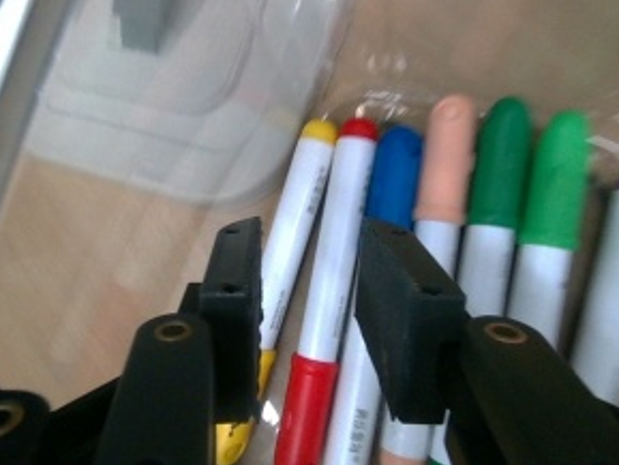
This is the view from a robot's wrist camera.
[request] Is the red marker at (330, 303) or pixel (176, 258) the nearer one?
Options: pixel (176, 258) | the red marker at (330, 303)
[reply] the red marker at (330, 303)
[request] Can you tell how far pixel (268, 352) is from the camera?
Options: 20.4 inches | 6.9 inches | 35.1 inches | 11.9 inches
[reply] 6.9 inches
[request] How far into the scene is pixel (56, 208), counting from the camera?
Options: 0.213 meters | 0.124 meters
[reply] 0.213 meters
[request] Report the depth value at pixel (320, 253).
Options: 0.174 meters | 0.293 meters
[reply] 0.174 meters
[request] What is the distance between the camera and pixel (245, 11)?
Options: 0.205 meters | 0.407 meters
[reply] 0.205 meters
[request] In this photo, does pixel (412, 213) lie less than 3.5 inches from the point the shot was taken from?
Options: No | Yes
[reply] No
